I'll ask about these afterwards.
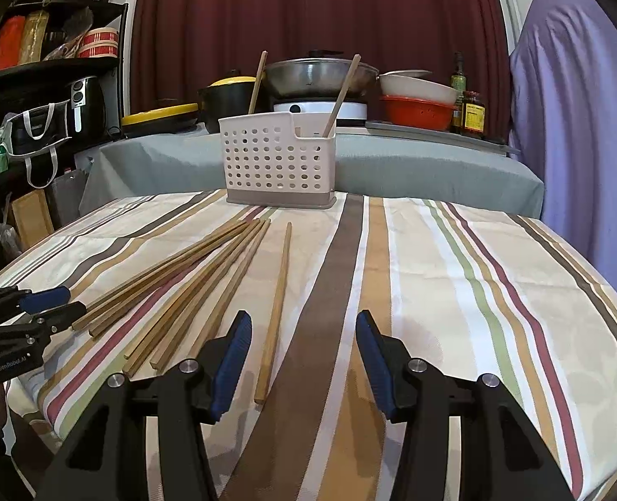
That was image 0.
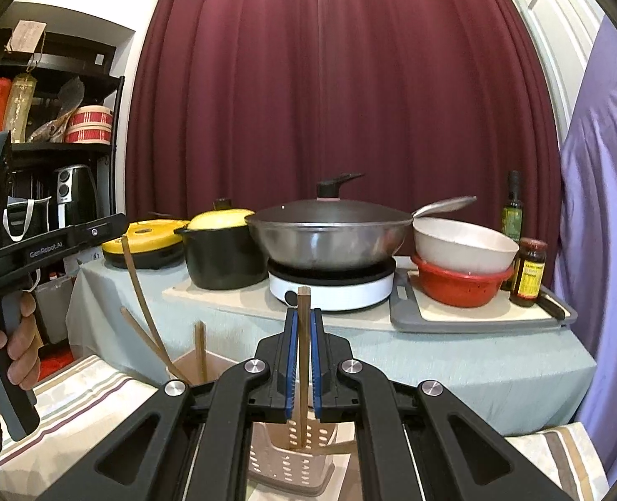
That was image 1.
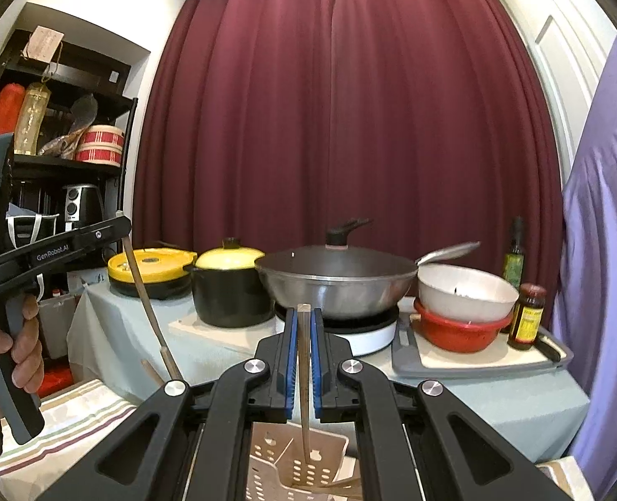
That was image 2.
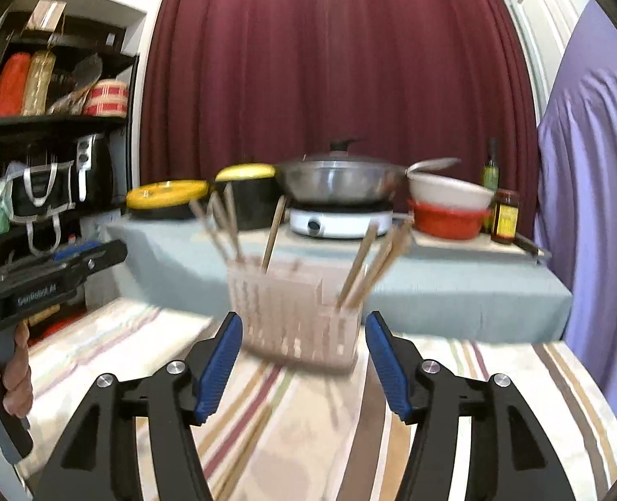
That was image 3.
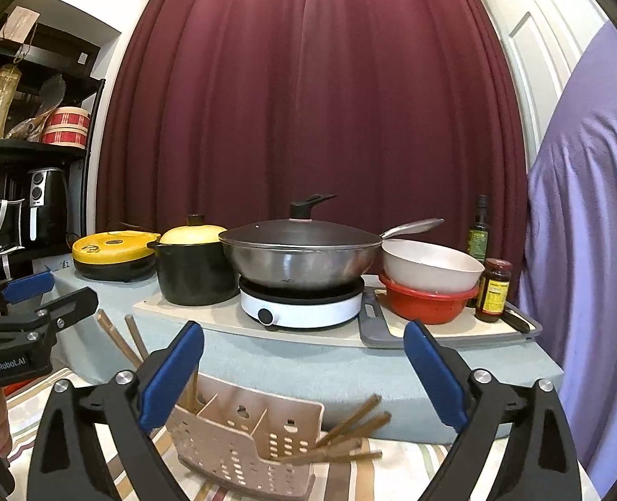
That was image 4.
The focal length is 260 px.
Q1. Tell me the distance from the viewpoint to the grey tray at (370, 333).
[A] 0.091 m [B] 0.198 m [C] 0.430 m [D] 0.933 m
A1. C

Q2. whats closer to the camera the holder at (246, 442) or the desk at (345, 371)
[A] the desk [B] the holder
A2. B

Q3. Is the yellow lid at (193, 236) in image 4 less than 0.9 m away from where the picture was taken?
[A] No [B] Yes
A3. B

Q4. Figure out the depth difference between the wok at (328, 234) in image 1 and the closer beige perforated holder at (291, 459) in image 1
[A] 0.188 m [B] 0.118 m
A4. A

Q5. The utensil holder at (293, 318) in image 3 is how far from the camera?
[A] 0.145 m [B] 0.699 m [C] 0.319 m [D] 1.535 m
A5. C

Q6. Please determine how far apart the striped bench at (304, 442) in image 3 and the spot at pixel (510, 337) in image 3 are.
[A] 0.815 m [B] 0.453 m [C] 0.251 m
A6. B

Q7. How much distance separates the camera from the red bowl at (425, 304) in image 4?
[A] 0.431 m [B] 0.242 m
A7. A

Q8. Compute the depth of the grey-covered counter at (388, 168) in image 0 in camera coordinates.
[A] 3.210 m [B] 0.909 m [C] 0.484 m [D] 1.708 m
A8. C

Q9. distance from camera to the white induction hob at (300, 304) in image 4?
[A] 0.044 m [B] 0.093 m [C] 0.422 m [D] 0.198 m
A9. C

